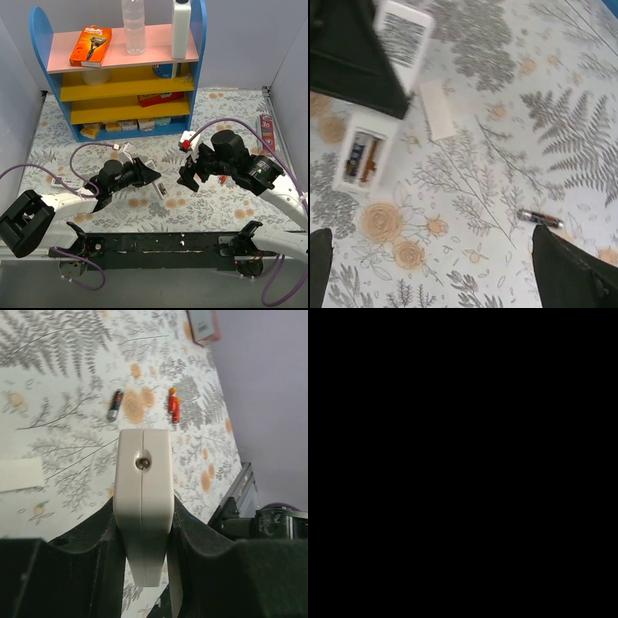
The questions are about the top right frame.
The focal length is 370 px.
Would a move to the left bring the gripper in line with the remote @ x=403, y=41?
yes
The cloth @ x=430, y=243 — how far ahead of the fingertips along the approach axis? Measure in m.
0.113 meters
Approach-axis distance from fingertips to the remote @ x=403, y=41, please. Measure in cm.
14.4 centimeters
